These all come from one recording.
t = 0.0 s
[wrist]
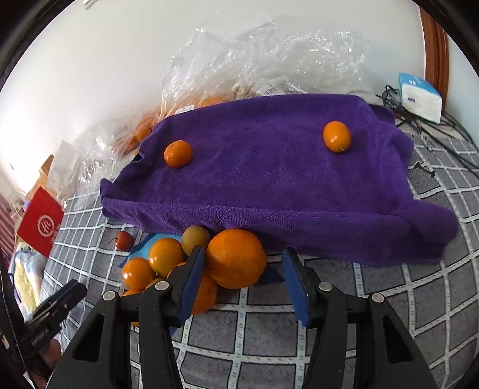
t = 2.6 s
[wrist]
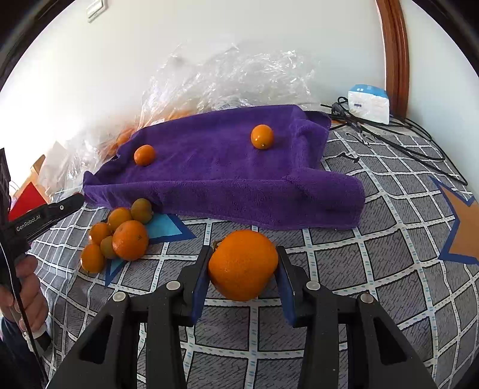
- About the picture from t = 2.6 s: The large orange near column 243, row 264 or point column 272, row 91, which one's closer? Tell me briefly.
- The nearer one is the large orange near column 243, row 264.
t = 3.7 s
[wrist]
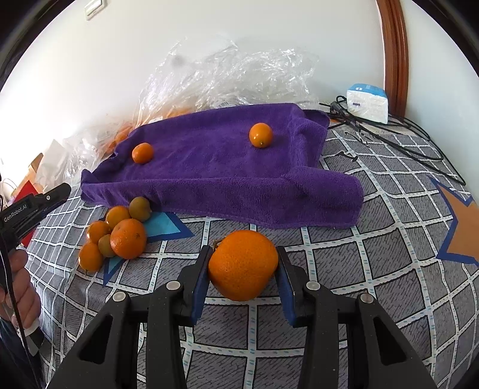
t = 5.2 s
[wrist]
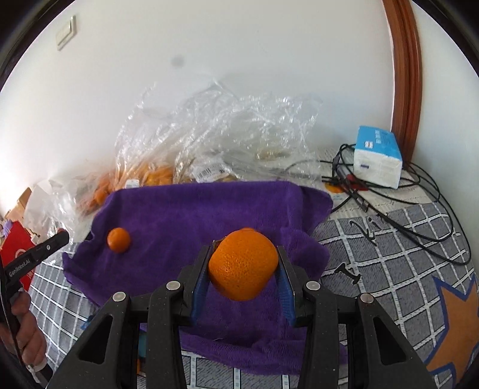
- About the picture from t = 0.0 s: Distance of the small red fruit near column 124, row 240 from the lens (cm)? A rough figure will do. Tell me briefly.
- 17 centimeters, roughly.
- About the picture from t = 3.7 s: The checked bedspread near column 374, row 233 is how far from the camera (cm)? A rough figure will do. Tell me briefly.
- Its depth is about 12 centimeters.
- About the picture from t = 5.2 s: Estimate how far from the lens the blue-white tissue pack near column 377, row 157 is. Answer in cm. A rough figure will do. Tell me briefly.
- That's 23 centimeters.
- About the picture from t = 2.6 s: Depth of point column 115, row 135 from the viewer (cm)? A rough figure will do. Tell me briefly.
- Roughly 36 centimeters from the viewpoint.
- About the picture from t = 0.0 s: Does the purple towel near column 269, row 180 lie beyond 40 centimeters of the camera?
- No.
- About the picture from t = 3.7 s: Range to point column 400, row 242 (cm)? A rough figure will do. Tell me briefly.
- Around 10 centimeters.
